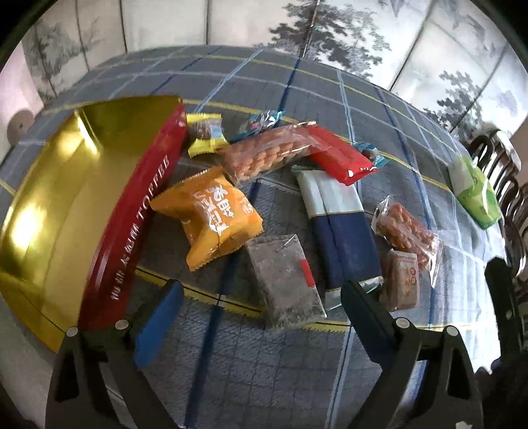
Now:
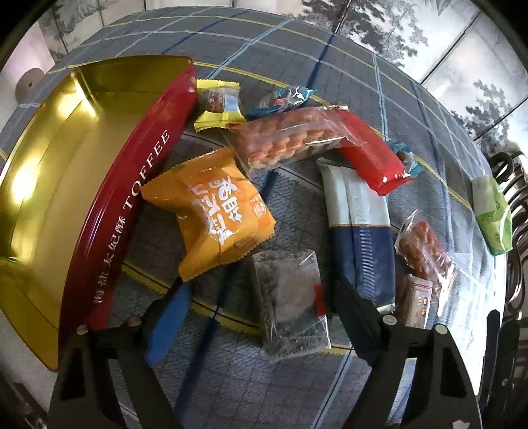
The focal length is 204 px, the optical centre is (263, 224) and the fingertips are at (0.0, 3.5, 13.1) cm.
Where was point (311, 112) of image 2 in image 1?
[281, 130]
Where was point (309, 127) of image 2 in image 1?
[281, 142]
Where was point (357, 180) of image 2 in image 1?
[328, 178]
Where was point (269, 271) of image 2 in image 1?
[260, 252]
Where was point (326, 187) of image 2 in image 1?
[301, 188]
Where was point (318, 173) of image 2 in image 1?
[294, 178]
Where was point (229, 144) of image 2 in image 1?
[218, 164]
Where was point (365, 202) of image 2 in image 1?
[337, 195]
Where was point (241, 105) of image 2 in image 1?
[224, 132]
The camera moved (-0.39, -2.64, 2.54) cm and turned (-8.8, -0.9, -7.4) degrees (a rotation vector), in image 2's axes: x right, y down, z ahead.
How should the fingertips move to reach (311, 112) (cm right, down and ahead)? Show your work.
Match in image 1: (281, 130)
Lens distortion: too large to triangulate
Depth by eye ~ 14.5 cm
Right of the camera ~ 3.9 cm
Down from the camera ~ -9.1 cm
From the fingertips = (right, down, depth) - fingertips = (3.9, -9.1, 14.5) - (0.0, 3.5, 13.1) = (3.9, -12.6, 1.4) cm
Between the fingers? no
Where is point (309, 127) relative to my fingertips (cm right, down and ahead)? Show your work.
Match in image 1: (281, 142)
Lens distortion: too large to triangulate
Depth by eye ~ 13.8 cm
Right of the camera ~ 3.5 cm
Down from the camera ~ -7.3 cm
From the fingertips = (right, down, depth) - fingertips = (3.5, -7.3, 13.8) - (0.0, 3.5, 13.1) = (3.5, -10.8, 0.7) cm
Between the fingers? no
